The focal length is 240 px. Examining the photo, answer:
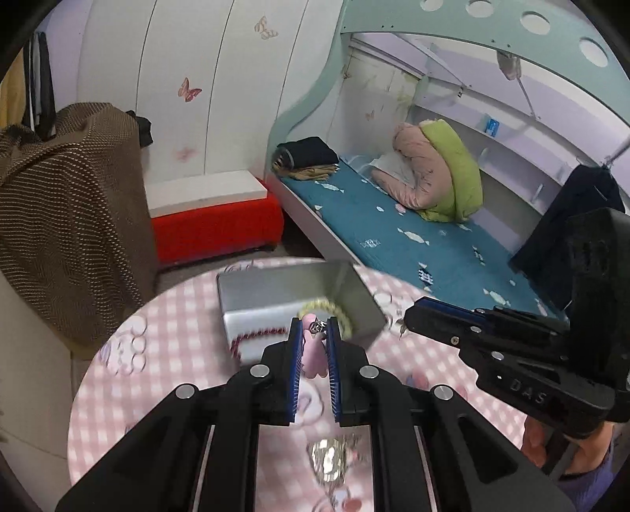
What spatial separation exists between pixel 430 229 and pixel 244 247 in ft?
3.347

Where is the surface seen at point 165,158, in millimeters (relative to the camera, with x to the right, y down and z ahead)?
(-809, -563, 1042)

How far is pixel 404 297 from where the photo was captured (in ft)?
1.141

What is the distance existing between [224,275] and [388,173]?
1418 millimetres

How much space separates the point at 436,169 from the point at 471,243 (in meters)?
0.483

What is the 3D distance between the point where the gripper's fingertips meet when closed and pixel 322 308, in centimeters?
16.6

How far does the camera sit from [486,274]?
3.348 ft

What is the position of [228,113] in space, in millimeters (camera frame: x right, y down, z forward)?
(-473, -810, 1077)

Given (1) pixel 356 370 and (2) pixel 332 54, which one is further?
(2) pixel 332 54

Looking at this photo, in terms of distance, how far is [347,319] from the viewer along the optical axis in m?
0.280

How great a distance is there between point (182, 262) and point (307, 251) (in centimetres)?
76.2

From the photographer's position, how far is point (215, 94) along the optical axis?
963 millimetres

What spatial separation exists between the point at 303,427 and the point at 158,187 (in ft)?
4.290

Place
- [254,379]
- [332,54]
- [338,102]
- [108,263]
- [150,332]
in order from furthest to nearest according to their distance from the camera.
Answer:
[338,102], [332,54], [108,263], [150,332], [254,379]

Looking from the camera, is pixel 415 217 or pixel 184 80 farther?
pixel 415 217

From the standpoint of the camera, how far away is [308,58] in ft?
3.411

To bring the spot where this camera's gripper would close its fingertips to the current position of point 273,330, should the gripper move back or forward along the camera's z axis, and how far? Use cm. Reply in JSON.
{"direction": "forward", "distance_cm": 12.9}

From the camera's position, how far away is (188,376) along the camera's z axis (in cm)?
19.9

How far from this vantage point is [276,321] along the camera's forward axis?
270 mm

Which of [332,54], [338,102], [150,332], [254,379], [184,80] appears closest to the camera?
[254,379]

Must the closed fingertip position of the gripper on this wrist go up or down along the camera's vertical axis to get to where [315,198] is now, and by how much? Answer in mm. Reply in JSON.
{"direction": "up", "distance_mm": 349}

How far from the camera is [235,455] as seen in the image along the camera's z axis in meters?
0.043

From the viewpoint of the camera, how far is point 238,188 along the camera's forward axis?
1167 millimetres

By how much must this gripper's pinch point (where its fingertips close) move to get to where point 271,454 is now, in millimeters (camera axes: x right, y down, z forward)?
(-38, 132, 32)

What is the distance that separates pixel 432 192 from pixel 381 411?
1381mm

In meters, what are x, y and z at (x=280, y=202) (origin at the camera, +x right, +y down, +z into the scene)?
(-0.206, -0.348, 1.357)

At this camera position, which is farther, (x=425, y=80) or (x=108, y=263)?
(x=425, y=80)
